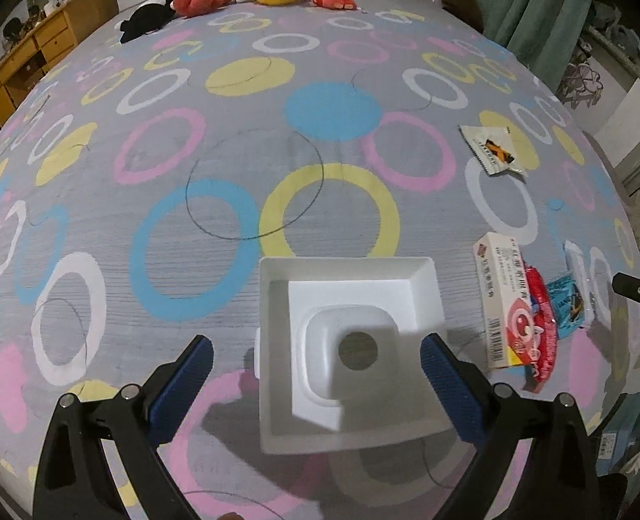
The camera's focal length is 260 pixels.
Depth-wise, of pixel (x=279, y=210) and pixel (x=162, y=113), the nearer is pixel (x=279, y=210).
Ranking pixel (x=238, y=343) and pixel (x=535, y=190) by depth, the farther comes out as pixel (x=535, y=190).
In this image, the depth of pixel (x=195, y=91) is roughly 236 mm.
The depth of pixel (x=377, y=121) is 233 mm.
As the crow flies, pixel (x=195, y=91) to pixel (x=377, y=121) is 213 mm.
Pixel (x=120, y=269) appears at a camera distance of 150 mm.
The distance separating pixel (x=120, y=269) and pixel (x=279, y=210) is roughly 128 mm.
